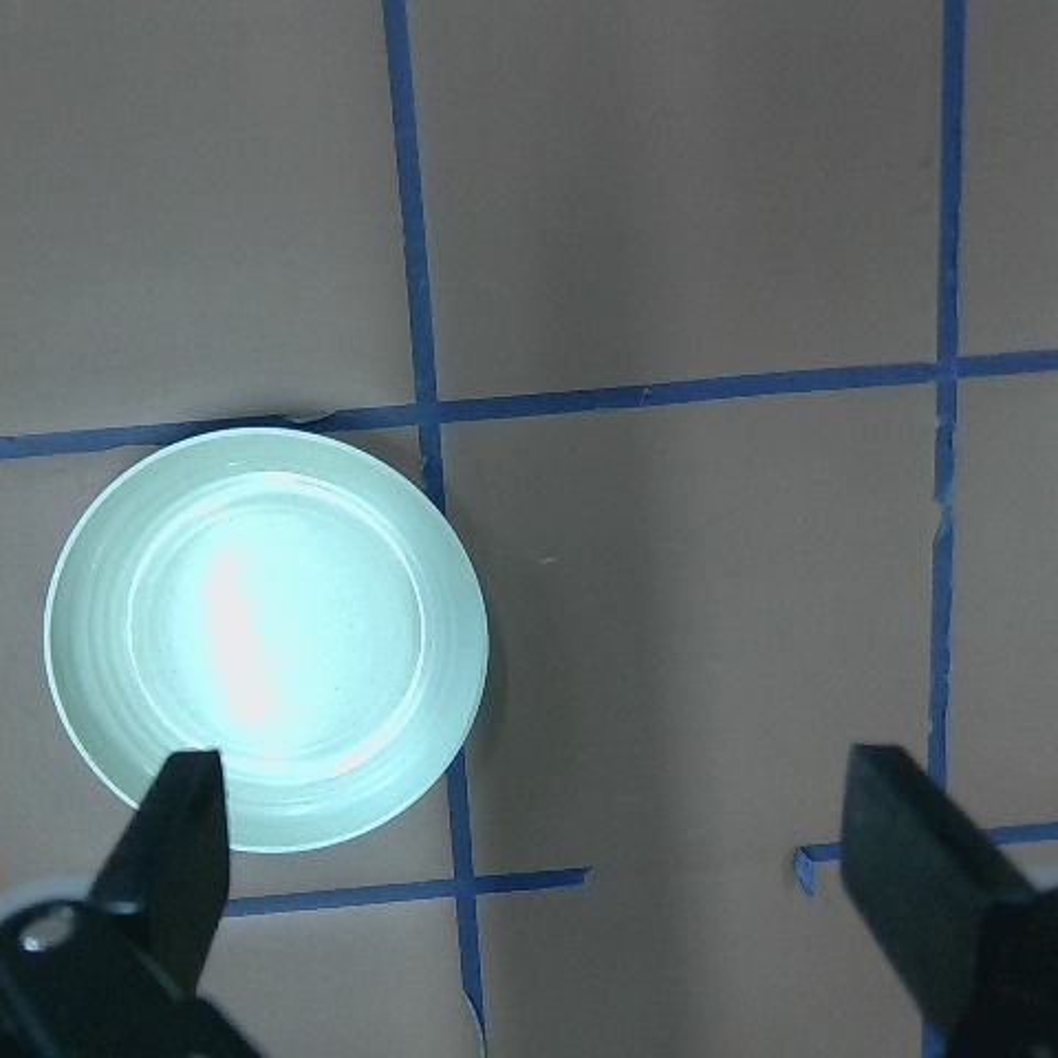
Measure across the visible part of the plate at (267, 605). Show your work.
True size ≈ 20.0 cm
Edge pixels: (62, 551), (471, 721)
Size in pixels = √((471 - 62)² + (721 - 551)²) = 443 px
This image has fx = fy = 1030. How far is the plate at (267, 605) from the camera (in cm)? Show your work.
Distance from the camera = focal length · true size / size in pixels = 1030 · 20.0 / 443 = 46.5 cm
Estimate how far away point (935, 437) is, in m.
0.48
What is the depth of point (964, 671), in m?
0.51
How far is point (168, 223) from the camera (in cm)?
45.0
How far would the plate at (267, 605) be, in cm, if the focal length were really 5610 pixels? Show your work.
Distance from the camera = focal length · true size / size in pixels = 5610 · 20.0 / 443 = 253.3 cm
